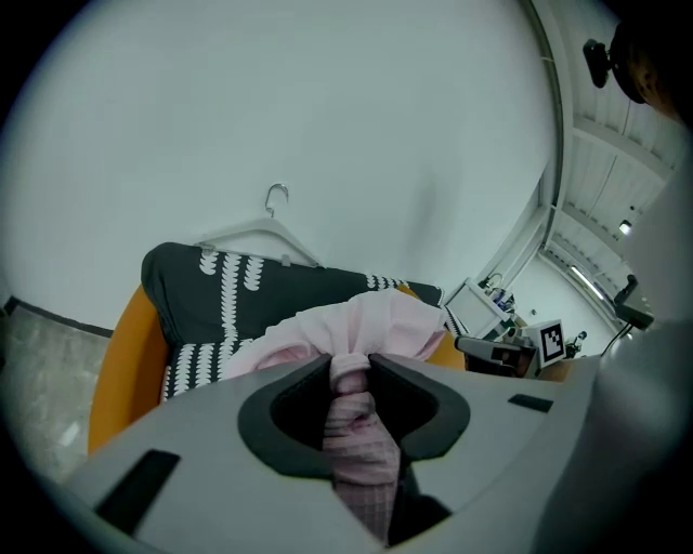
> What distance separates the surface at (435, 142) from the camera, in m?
Approximately 0.441 metres
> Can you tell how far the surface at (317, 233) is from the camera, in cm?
Approximately 51.0 centimetres
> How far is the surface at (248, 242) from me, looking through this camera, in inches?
Approximately 16.8 inches
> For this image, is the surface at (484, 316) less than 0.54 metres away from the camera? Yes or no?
No
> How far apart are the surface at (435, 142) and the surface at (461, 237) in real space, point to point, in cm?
Approximately 64.0 centimetres
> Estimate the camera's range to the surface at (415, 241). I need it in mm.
Approximately 730 millimetres
